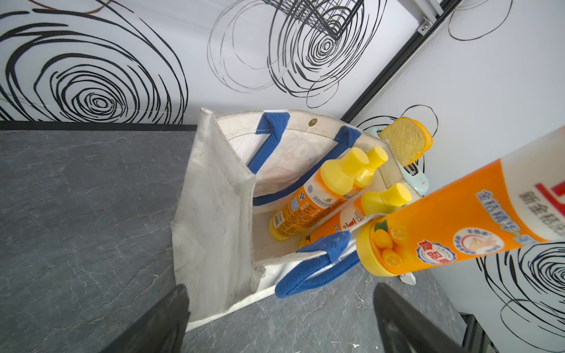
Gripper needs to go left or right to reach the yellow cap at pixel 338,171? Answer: right
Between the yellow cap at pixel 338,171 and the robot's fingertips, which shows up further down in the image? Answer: the robot's fingertips
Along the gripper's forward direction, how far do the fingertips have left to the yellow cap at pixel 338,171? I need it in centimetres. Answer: 18.9
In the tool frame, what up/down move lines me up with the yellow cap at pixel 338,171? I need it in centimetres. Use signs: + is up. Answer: -2.8
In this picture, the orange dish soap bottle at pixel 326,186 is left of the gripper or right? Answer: right
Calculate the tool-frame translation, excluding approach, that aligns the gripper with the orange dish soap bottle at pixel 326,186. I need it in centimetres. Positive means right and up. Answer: 6.7, -5.1
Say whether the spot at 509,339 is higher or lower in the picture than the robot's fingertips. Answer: lower
